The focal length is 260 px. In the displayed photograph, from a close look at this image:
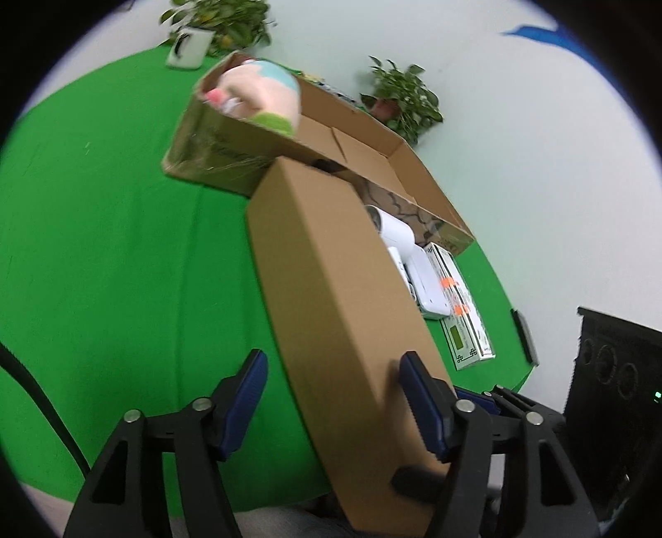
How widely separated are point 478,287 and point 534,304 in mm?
310

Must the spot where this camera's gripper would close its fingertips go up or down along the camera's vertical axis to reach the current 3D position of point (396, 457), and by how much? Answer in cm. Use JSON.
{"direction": "down", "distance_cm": 4.4}

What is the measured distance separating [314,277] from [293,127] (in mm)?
156

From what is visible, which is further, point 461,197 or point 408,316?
point 461,197

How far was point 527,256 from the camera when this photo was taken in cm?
61.6

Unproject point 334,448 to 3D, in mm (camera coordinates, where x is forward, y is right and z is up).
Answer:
(121, 0, -90)

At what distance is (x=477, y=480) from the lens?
0.041 metres

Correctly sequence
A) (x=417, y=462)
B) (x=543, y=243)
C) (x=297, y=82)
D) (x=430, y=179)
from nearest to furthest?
(x=417, y=462), (x=297, y=82), (x=430, y=179), (x=543, y=243)

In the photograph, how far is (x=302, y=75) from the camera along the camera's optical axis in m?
0.799

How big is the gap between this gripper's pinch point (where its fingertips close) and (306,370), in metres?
0.023

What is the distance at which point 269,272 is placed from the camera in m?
0.172

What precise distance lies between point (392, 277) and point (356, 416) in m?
0.096

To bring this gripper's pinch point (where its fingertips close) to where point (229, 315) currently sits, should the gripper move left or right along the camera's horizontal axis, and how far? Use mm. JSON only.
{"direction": "left", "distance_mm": 67}

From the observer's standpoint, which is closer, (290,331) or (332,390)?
(332,390)

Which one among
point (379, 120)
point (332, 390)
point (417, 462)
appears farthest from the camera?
point (379, 120)

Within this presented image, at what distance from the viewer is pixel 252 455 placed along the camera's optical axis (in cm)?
11.4

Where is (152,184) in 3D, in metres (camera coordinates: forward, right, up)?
(0.162, -0.154, 0.087)

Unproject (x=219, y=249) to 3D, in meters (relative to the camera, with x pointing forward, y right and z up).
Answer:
(0.173, -0.085, 0.027)

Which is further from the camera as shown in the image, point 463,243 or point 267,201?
point 463,243

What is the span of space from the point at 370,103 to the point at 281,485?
1.385 meters

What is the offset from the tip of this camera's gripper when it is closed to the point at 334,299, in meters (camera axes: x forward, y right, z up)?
(0.001, 0.001, 0.028)

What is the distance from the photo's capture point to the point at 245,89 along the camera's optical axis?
0.493ft

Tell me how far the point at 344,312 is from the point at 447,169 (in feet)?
3.342

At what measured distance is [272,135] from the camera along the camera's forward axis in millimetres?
171

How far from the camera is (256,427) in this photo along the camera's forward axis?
0.125m

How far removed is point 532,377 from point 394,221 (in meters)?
0.687

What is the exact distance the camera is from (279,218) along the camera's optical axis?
170 mm
